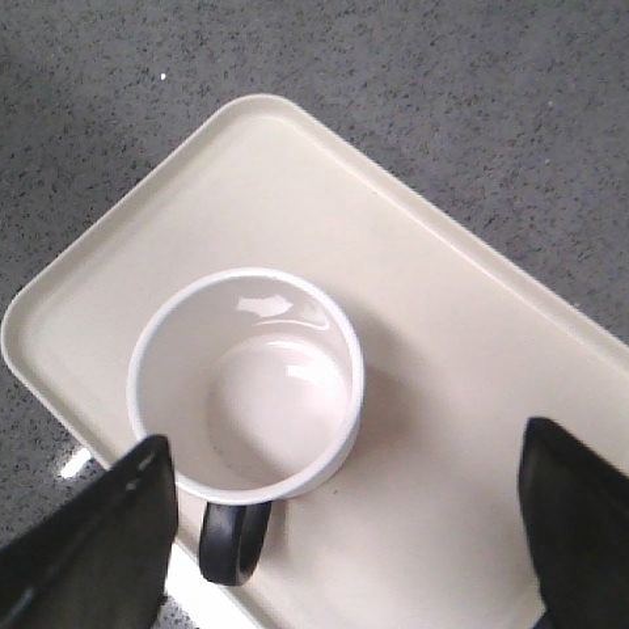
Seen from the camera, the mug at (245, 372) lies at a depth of 14 inches.
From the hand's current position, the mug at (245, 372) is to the left.
